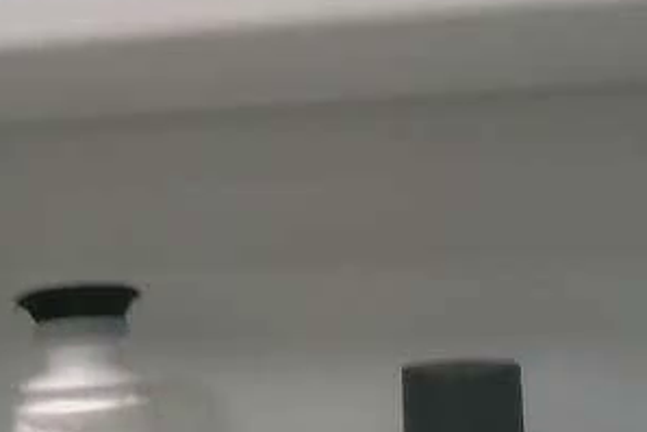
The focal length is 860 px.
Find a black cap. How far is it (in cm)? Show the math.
Pixel: (463, 404)
Edge pixels: (405, 416), (522, 412)
Size in pixels = sqrt((522 - 405)^2 + (416 - 412)^2) = 117 px
Real size: about 3.1 cm
Distance from the camera = focal length * real size / size in pixels = 860 * 3.1 / 117 = 22.8 cm
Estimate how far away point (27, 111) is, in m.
0.28
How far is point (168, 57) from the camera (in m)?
0.22
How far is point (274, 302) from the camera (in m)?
0.29
